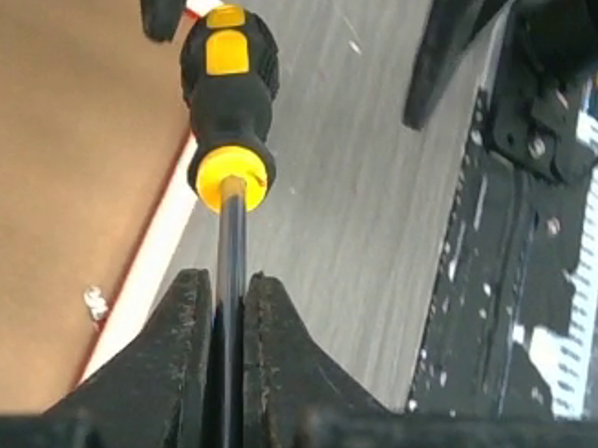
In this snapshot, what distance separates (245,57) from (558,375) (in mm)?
381

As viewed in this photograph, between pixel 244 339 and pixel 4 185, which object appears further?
pixel 4 185

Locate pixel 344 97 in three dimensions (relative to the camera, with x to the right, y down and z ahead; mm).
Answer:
(27, -78, 490)

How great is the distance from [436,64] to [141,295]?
20.4cm

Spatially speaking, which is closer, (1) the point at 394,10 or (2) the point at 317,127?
(2) the point at 317,127

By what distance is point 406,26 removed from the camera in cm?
53.1

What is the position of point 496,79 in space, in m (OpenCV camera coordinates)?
(0.135, -0.100, 0.552)

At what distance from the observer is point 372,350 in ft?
1.499

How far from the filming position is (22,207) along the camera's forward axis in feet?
1.195

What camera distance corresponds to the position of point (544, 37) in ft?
1.816

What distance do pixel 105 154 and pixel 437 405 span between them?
0.791 feet

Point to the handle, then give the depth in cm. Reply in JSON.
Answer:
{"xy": [231, 94], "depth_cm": 20.0}

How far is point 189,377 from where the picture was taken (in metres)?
0.093

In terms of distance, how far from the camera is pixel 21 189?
36.5 centimetres

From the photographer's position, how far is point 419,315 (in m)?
0.479

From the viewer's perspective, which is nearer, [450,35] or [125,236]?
[450,35]

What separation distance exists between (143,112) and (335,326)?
6.24 inches

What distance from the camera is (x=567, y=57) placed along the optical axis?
545 millimetres
